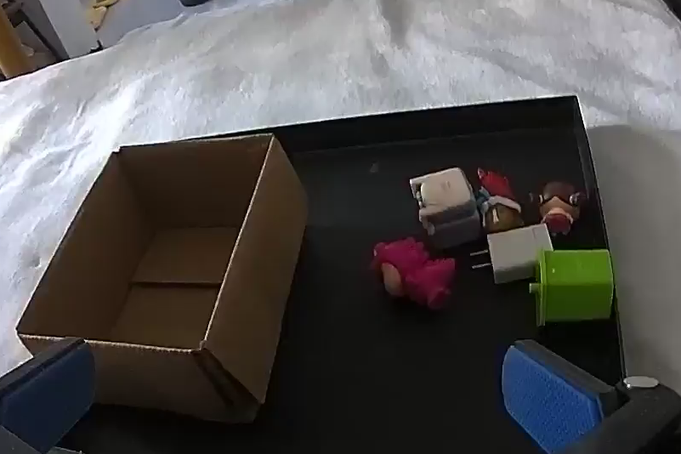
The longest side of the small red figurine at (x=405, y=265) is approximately 5.7 centimetres.
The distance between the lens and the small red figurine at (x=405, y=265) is 41.8 centimetres.
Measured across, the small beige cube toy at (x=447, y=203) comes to 4.2 centimetres.
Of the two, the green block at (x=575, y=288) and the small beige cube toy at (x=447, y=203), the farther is the small beige cube toy.
